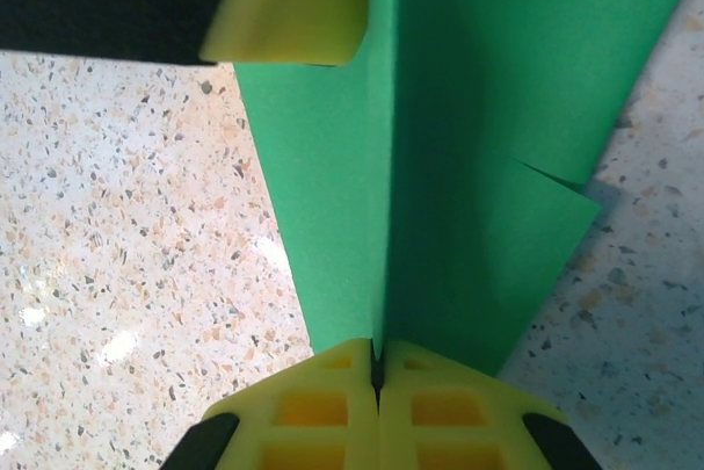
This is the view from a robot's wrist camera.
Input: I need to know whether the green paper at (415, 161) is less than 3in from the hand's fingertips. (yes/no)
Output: Yes
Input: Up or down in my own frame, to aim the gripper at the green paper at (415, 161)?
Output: Up
